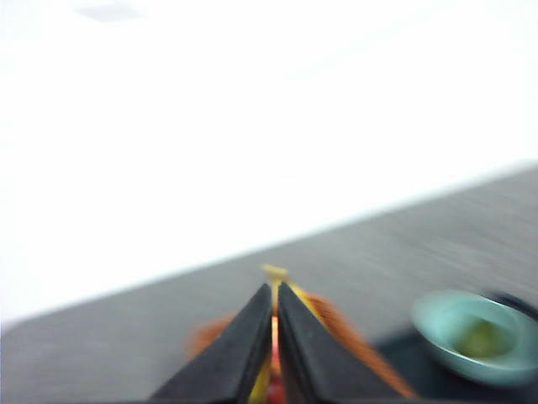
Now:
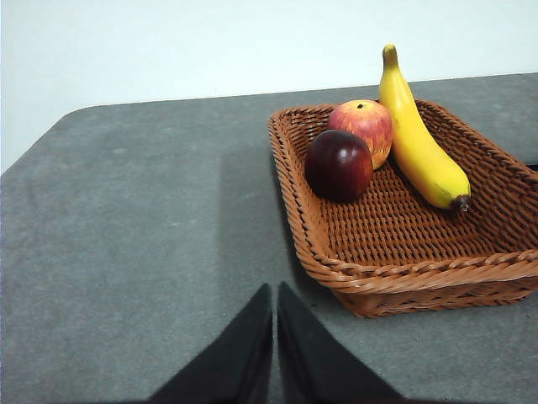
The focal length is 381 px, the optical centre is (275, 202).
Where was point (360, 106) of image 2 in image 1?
hidden
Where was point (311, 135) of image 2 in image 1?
hidden
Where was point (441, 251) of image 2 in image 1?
out of view
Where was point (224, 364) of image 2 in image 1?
on the gripper
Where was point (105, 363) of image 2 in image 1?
out of view
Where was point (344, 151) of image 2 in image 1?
hidden
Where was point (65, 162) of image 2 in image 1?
out of view
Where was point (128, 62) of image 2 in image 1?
[25, 278]
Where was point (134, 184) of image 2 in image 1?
out of view
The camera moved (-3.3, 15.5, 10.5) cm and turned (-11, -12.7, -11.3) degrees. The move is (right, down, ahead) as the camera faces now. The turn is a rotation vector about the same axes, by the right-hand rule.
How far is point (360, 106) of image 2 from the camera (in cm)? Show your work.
In image 1: hidden, so can't triangulate
Depth by eye ≈ 38.4 cm
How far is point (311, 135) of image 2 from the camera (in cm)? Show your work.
In image 1: hidden, so can't triangulate
Depth by eye ≈ 43.5 cm
